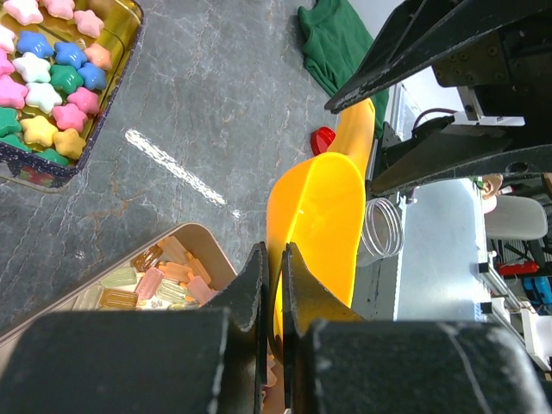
Operator: In three-dimensional space, how far apart are the point at (485, 110) and the point at (392, 113)? (Unit: cm) Roughly is fine.
Robot: 56
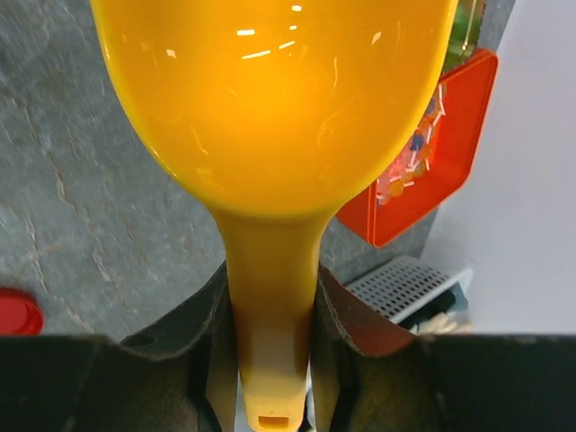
Operator: In three-dimensional space, how far apart are the point at (440, 1) and the point at (37, 2)? (Unit: cm) Roughly is fine.
Robot: 22
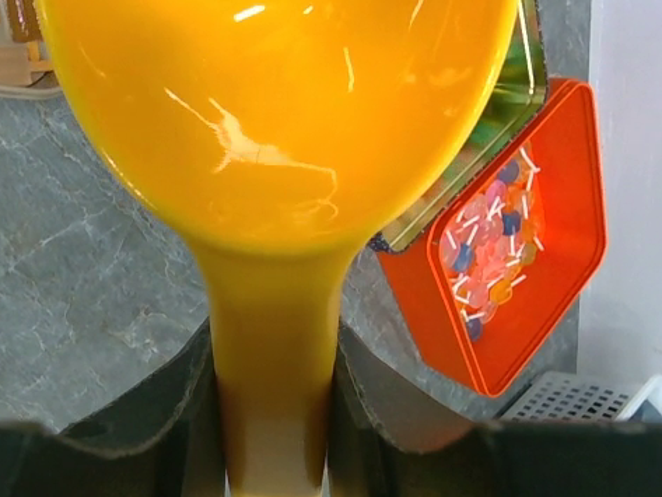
Operator: In three-dimensional space, how far apart are the point at (542, 226) and the point at (157, 415)? (Unit: cm) Roughly is fine.
Robot: 49
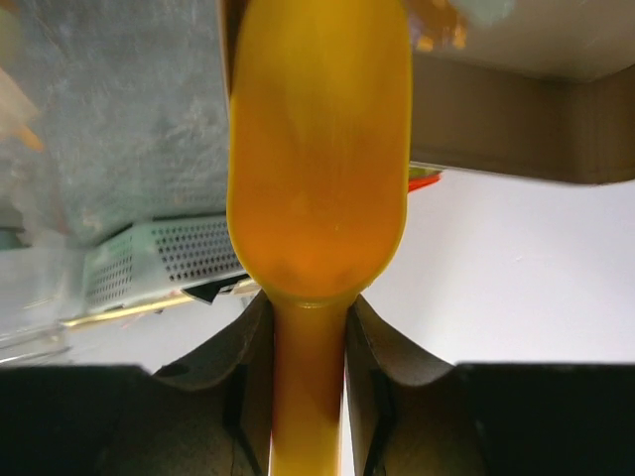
Operator: In three-dimensional space, how far apart are the point at (213, 160) and the point at (29, 320)? (Unit: cm) Roughly is fine.
Robot: 46
